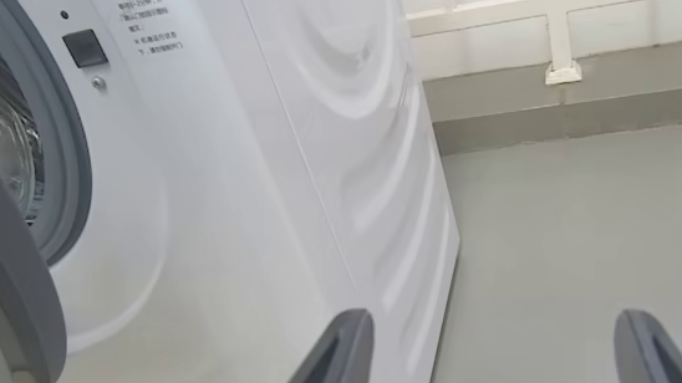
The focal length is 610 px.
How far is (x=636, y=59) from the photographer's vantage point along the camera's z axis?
3.440 ft

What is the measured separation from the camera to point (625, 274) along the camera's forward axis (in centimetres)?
67.6

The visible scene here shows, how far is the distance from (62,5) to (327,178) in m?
0.19

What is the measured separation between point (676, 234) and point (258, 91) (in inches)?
22.60

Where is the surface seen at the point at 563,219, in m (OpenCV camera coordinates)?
(0.316, 0.039, 0.824)

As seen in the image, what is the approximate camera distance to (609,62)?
42.33 inches

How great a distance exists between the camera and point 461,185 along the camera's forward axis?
1017 mm

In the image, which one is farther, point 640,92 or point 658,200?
point 640,92

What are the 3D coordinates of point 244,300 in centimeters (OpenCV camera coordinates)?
(-6.6, 7.9, 45.7)

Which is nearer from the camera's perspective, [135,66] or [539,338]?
[135,66]

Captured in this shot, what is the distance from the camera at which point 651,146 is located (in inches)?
36.08

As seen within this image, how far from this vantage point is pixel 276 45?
425 mm

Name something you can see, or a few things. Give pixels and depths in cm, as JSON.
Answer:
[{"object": "grey gasket", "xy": [52, 143], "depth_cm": 45.3}]

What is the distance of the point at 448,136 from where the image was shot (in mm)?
1074

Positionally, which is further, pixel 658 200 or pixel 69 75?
pixel 658 200

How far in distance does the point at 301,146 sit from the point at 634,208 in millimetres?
554

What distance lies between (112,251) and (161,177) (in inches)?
4.00

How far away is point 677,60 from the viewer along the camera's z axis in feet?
3.27
